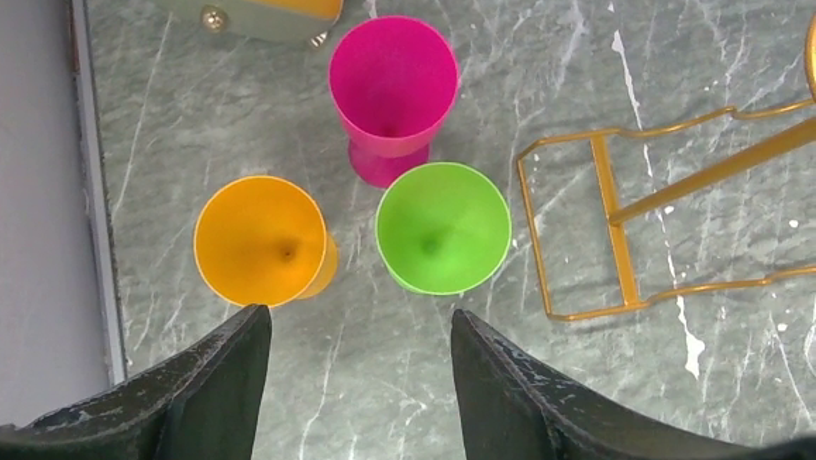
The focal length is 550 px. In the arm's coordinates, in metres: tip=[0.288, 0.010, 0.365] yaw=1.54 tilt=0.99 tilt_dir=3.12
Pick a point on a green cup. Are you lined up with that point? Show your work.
Green cup: pixel (444, 219)
Where the gripper would land, going straight down: (378, 315)
Gap right in the image ≈ 0.052 m
Gap up in the image ≈ 0.074 m
Image right, in the arm's axes = (cos(yaw), sin(yaw)) = (cos(1.54), sin(1.54)) = (0.031, 1.000)
Image up, in the arm's axes = (-sin(yaw), cos(yaw)) = (-1.000, 0.031)
Move = gap right · image right + gap up · image up = 0.052 · (0.031, 1.000) + 0.074 · (-1.000, 0.031) = (-0.072, 0.054) m
Target = tip + move = (0.288, 0.010) + (-0.072, 0.054) = (0.216, 0.064) m
Distance to move = √((-0.072)² + 0.054²) = 0.090 m
Lined up (within 0.02 m)? 0.090 ≥ 0.02, so no
